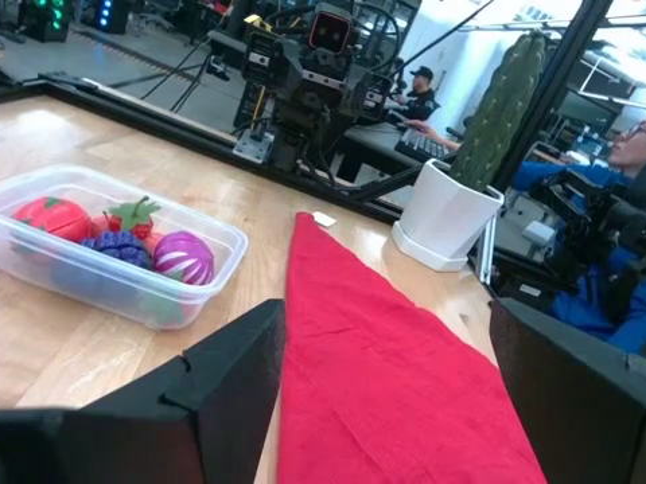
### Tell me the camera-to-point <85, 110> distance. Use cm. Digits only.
67.0

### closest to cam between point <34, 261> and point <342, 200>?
point <34, 261>

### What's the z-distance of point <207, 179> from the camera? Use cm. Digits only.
61.7

